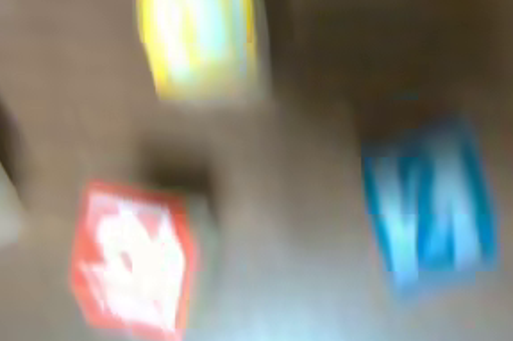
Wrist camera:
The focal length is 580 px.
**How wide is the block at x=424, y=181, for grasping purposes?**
About 3.0 centimetres.

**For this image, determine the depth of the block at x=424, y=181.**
About 14.9 centimetres.

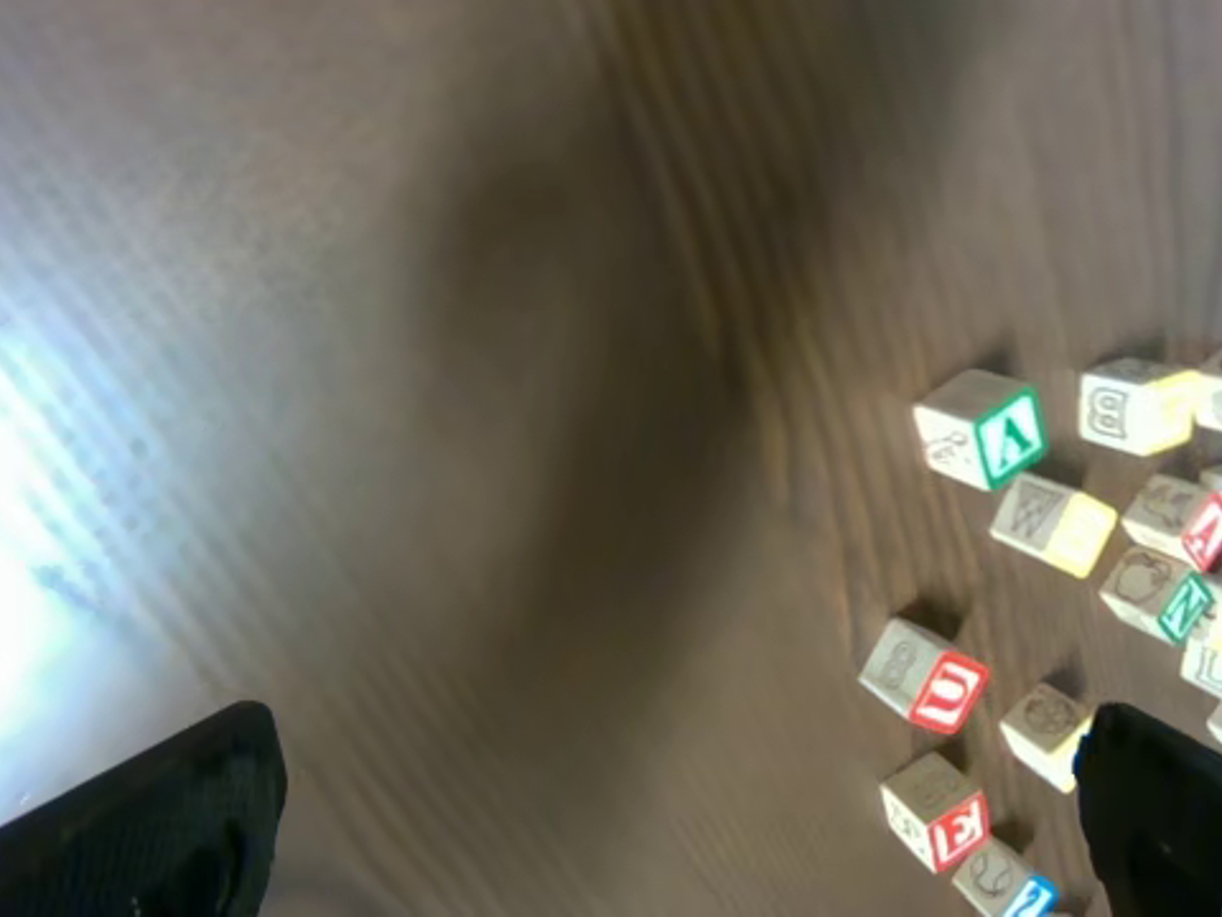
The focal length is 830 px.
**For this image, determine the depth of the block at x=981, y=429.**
About 28.6 centimetres.

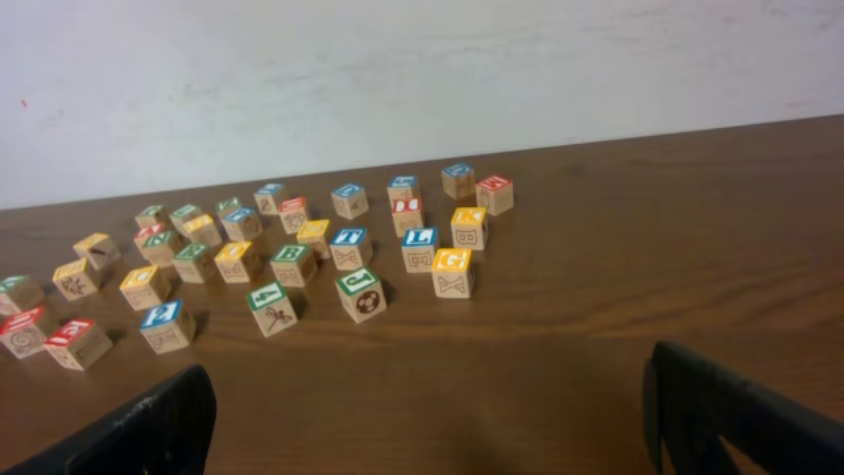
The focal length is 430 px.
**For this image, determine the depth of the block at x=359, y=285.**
About 34.7 centimetres.

